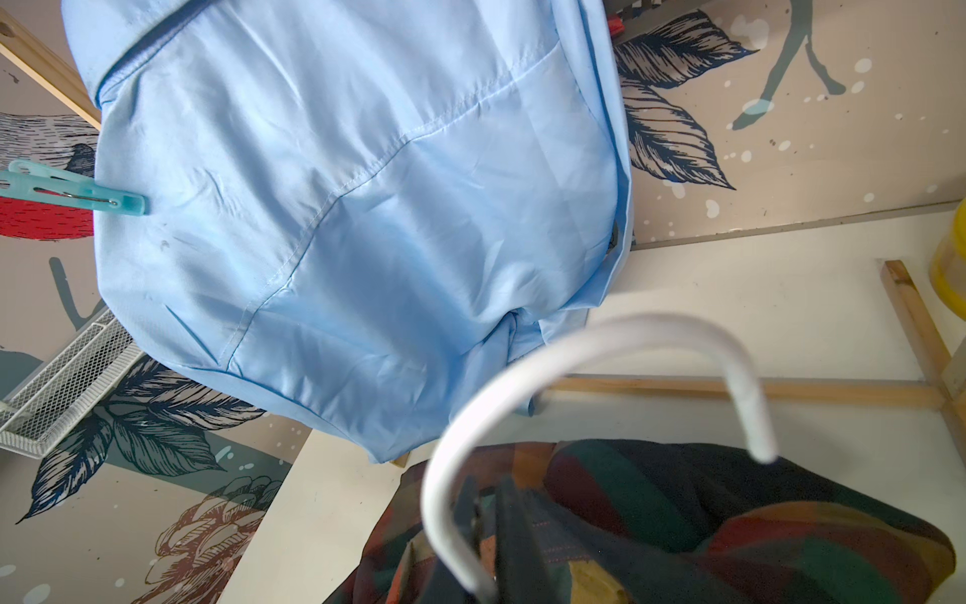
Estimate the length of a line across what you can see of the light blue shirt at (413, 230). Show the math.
Actual span ≈ 40.2 cm
Edge pixels: (95, 230), (630, 230)
Span in the image = 630 - 95 = 535 px
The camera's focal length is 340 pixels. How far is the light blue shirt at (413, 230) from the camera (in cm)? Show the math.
Depth = focal length * actual span / span in the image = 340 * 40.2 / 535 = 25.5 cm
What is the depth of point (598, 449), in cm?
27.4
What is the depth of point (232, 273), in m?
0.25
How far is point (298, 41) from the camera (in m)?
0.20
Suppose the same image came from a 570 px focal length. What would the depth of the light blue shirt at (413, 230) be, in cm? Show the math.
Depth = focal length * actual span / span in the image = 570 * 40.2 / 535 = 42.8 cm
